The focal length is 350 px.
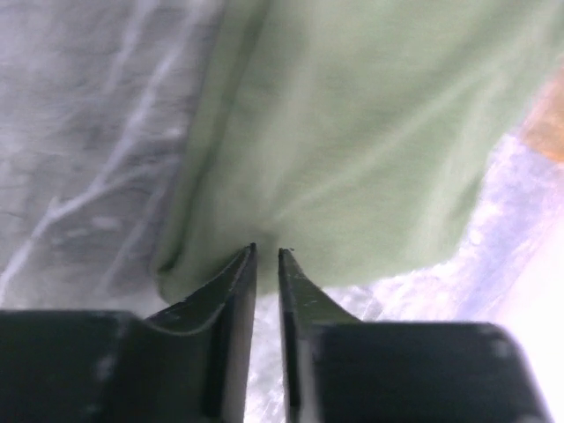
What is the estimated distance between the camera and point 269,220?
154mm

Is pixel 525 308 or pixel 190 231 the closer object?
pixel 190 231

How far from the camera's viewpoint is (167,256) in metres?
0.14

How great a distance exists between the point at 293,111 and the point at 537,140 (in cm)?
33.5

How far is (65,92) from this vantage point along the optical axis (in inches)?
3.80

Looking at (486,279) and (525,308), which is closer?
(486,279)

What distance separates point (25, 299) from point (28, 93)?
7.0 cm

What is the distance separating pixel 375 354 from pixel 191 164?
10.9 centimetres

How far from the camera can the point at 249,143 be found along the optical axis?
128 mm

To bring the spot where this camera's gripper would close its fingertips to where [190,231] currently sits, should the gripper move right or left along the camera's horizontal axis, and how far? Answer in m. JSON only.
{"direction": "left", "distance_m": 0.029}

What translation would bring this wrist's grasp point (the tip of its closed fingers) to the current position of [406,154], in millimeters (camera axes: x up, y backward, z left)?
(48, -29, -71)

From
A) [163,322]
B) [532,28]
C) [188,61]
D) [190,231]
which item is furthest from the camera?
[532,28]

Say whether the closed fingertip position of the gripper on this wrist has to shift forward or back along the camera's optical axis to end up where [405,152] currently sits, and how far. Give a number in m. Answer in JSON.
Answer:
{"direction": "forward", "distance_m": 0.028}

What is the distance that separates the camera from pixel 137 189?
123 millimetres

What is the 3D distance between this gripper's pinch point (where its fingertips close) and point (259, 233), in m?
0.01

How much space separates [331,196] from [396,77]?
0.201ft

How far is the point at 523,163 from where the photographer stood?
1.164 feet

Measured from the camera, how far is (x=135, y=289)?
143 millimetres

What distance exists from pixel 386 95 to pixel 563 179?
0.49 m

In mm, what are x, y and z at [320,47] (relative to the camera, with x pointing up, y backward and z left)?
(62, -128, -15)

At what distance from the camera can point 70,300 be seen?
128 mm

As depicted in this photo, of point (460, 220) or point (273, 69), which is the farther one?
point (460, 220)

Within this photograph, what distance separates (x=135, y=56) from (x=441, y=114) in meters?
0.15

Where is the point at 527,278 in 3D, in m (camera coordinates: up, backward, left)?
(-0.126, -0.660, -0.478)

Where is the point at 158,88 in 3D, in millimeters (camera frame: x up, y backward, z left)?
(40, -111, 40)

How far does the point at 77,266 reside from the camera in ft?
0.40

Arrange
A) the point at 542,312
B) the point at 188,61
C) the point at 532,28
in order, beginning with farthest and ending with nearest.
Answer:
1. the point at 542,312
2. the point at 532,28
3. the point at 188,61
